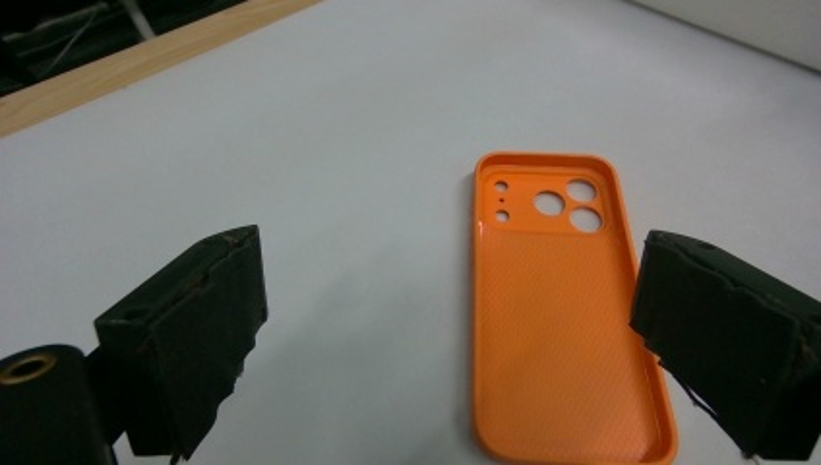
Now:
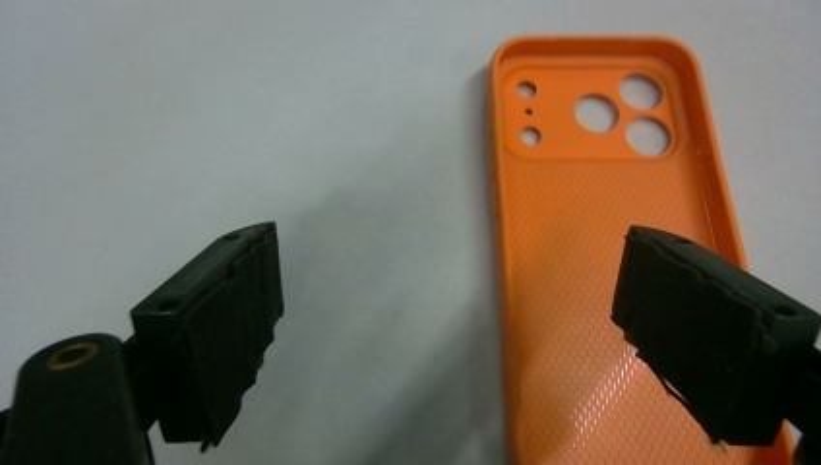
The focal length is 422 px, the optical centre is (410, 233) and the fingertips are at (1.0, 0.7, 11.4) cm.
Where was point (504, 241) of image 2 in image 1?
[477, 282]
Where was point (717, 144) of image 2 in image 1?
[630, 224]
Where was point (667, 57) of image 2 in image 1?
[598, 169]
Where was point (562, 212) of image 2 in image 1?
[522, 266]
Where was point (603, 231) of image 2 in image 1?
[553, 283]
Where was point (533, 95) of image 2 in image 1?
[505, 190]
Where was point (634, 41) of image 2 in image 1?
[576, 158]
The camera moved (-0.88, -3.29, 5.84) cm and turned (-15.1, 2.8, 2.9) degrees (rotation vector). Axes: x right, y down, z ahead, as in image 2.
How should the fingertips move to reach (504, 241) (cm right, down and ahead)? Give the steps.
Match in image 1: (477, 282)
Lens distortion: small
Corrected for the turn = (477, 282) rotated by (15.1, -2.8, -2.9) degrees = (456, 167)
Parallax in y = 167 - 241 = -74 px
Pixels from centre = 167 - 233 = -66 px
Depth = (focal length * move down - pixels from centre * move ahead) / parallax = (422 * (-3.29) - (-66) * 5.84) / (-74) = (-1388.38 - (-385.44)) / (-74) = -1002.94 / (-74) = 13.6 cm
Right of the camera = (x - centre x) * depth / focal length = (504 - 410) * 13.6 / 422 = 3.0 cm
Down from the camera = (y - centre y) * depth / focal length = (241 - 233) * 13.6 / 422 = 0.3 cm
Offset = (right, down, depth) - fingertips = (3.0, 0.3, 13.6) - (1.0, 0.7, 11.4) = (2.0, -0.4, 2.2) cm
Between the fingers? no
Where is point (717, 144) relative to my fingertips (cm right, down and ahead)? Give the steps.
Match in image 1: (630, 224)
Lens distortion: small
Corrected for the turn = (630, 224) rotated by (15.1, -2.8, -2.9) degrees = (610, 100)
Parallax in x = 610 - 717 = -107 px
Pixels from centre = 610 - 410 = 200 px
Depth = (focal length * move right - pixels from centre * move ahead) / parallax = (422 * (-0.88) - 200 * 5.84) / (-107) = (-371.36 - 1168) / (-107) = -1539.36 / (-107) = 14.4 cm
Right of the camera = (x - centre x) * depth / focal length = (717 - 410) * 14.4 / 422 = 10.5 cm
Down from the camera = (y - centre y) * depth / focal length = (144 - 233) * 14.4 / 422 = -3.0 cm
Offset = (right, down, depth) - fingertips = (10.5, -3.0, 14.4) - (1.0, 0.7, 11.4) = (9.5, -3.7, 3.0) cm
Between the fingers? no
